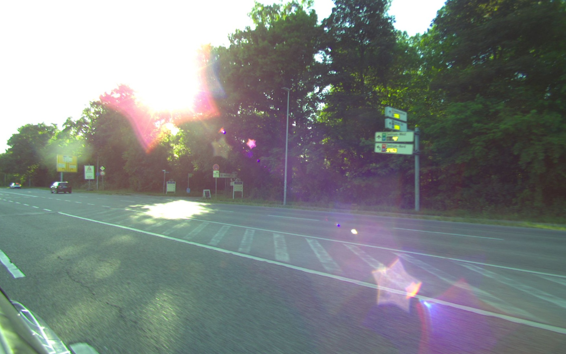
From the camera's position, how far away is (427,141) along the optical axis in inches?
738

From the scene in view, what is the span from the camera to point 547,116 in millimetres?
13180

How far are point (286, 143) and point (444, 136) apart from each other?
11.6m

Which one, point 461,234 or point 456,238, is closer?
point 456,238

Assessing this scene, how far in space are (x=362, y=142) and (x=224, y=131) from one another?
13237 millimetres

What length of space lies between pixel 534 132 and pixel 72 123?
86496 mm

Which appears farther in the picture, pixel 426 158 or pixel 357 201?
pixel 357 201

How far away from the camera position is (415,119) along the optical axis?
17418mm

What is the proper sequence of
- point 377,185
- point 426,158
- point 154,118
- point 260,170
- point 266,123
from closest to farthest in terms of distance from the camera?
point 426,158 → point 377,185 → point 266,123 → point 260,170 → point 154,118

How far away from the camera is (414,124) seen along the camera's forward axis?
19.5m

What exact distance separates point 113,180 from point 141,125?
12108 mm

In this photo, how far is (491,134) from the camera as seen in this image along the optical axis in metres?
14.3

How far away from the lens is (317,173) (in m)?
21.5

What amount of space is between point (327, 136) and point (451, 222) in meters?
11.8

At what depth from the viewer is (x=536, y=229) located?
1008 centimetres

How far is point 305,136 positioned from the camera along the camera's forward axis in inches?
866

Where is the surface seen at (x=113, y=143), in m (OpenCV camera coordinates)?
(-27.95, -5.29, 49.38)

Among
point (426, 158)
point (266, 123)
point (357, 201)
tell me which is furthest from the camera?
point (266, 123)

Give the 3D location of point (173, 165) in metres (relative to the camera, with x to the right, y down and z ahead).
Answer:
(-15.28, -1.59, 41.99)

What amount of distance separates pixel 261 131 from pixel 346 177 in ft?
27.0

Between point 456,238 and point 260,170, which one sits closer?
point 456,238

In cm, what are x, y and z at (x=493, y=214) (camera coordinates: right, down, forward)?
(1011, 178, 1469)

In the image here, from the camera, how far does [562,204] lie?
1373 centimetres
